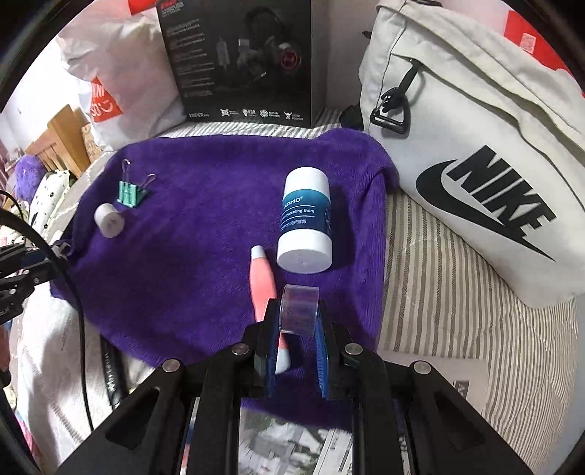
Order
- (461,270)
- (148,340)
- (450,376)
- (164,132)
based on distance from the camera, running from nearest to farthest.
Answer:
1. (450,376)
2. (148,340)
3. (461,270)
4. (164,132)

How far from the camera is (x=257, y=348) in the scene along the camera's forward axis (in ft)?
0.246

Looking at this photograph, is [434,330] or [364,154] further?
[364,154]

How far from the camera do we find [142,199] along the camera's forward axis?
0.209m

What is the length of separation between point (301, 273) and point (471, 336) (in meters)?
0.150

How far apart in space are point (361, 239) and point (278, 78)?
21.7 centimetres

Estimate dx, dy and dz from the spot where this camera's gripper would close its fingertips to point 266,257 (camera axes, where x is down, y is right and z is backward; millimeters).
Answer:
(-30, -23, -30)

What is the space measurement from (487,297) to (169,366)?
234mm

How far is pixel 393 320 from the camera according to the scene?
14.5 cm

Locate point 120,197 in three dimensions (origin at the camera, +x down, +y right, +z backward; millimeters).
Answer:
(-62, -213, -204)

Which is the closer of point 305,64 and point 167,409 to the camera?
point 167,409

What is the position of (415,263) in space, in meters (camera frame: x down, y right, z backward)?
(0.012, 0.098, -0.168)

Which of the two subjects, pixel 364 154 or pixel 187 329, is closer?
pixel 187 329

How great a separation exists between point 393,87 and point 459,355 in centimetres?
21.6

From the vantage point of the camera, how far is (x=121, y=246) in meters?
0.179

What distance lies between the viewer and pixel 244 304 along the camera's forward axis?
5.91 inches

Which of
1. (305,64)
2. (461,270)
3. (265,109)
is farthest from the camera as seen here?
(265,109)

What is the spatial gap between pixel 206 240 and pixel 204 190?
6.2 cm

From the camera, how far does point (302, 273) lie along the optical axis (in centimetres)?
15.7

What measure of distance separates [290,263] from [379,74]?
0.174 metres

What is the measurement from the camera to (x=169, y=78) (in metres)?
0.227

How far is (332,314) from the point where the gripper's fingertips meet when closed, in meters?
0.027

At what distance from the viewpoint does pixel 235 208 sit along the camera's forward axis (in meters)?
0.194

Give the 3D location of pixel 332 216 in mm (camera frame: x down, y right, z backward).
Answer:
(-27, 29, -182)

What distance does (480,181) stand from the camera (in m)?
0.120

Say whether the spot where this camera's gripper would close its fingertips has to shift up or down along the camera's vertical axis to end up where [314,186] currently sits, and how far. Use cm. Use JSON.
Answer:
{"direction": "up", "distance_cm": 8.1}

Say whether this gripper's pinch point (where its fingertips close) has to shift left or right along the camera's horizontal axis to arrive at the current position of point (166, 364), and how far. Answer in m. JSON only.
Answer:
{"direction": "left", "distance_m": 0.047}
